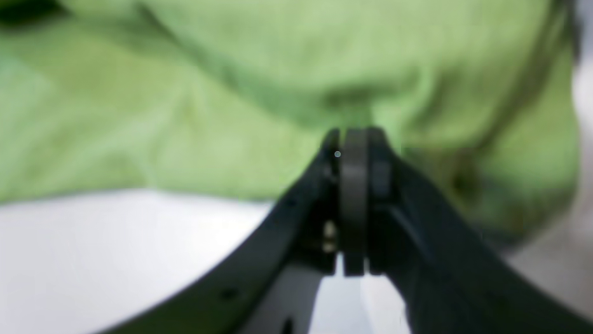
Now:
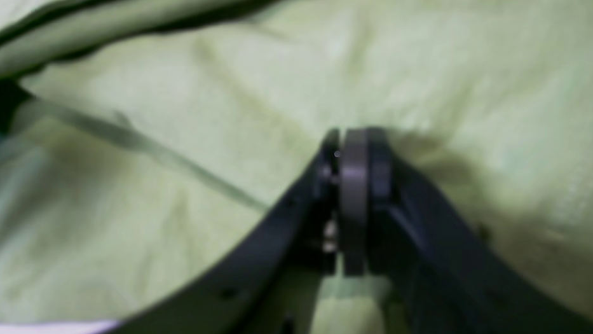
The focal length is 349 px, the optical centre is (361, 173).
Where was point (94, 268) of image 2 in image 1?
[103, 144]
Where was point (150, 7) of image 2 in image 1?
out of view
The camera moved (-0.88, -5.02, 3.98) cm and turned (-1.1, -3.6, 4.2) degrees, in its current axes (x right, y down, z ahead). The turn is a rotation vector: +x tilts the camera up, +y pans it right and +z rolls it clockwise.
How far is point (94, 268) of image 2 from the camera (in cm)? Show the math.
Same point in image 1: (103, 144)
Lens distortion: small
Without the rotation = (103, 144) rotated by (1.1, 3.6, -4.2) degrees = (134, 156)
Shift in y = 156 − 268 = -112 px
Pixels from centre = 156 − 173 = -17 px
Depth = (focal length × move down − pixels from centre × move ahead) ÷ shift = (349 × (-5.02) − (-17) × 3.98) ÷ (-112) = (-1751.98 − (-67.66)) ÷ (-112) = -1684.32 ÷ (-112) = 15.0 cm
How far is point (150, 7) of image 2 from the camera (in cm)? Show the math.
Same point in image 1: out of view, so can't triangulate
Depth by eye ≈ 14.8 cm
